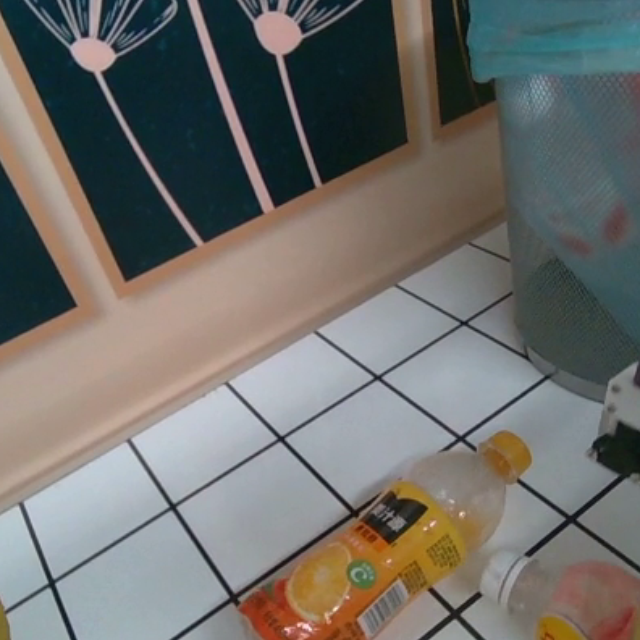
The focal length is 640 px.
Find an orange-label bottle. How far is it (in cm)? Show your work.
Location: (319, 614)
Edge pixels: (327, 543), (386, 621)
Apparent span = √((386 − 327)² + (621 − 543)²) = 98 px
Physical span ≈ 5.4 cm
Distance = focal length × physical span ÷ apparent span = 640 × 5.4 ÷ 98 = 35.3 cm
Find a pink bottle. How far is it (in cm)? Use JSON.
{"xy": [577, 610], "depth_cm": 30.2}
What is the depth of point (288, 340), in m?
0.612
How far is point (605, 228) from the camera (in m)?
0.383
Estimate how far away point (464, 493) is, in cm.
37.1
